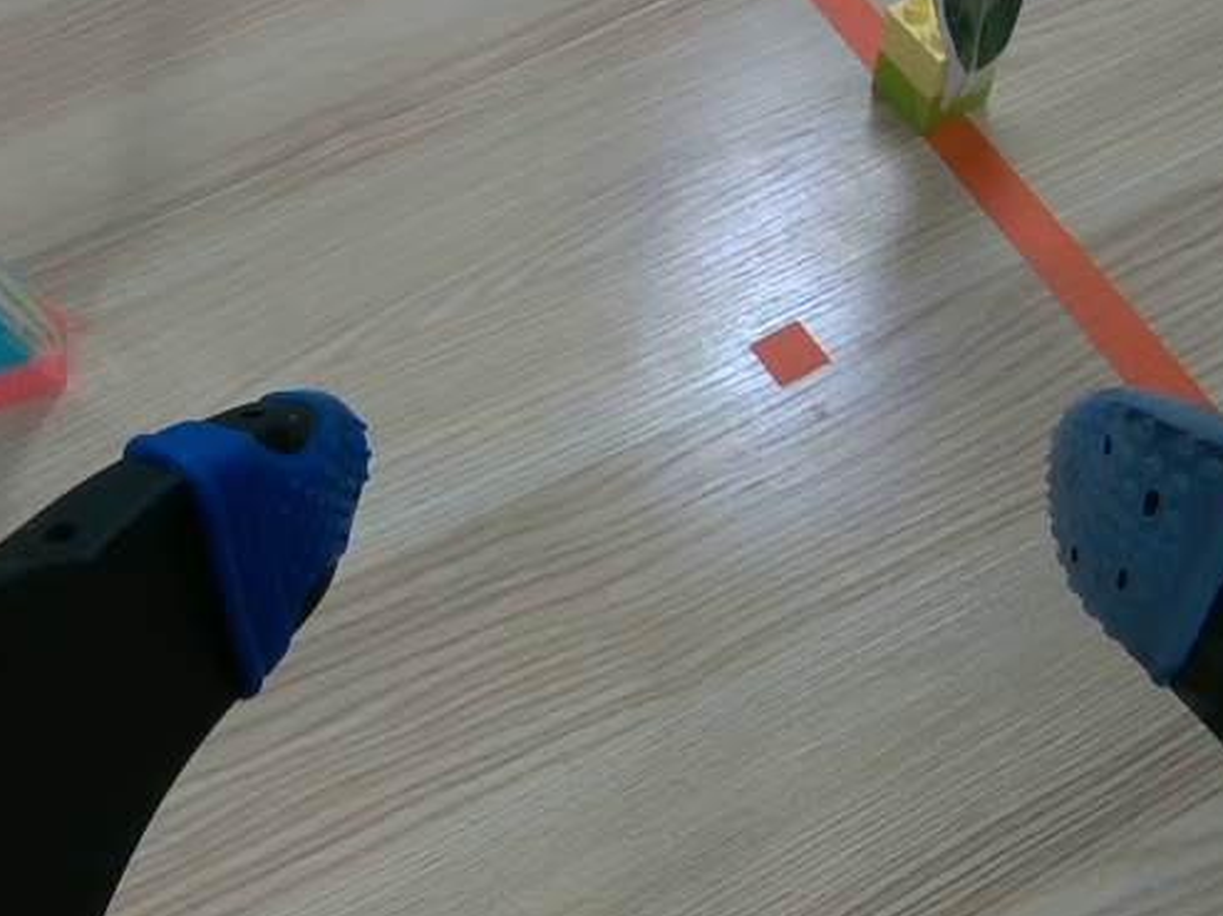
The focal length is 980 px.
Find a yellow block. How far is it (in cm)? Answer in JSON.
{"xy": [911, 38], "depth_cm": 34.8}
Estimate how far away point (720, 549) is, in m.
0.31
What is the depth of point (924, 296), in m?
0.34
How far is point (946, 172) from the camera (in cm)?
36.2
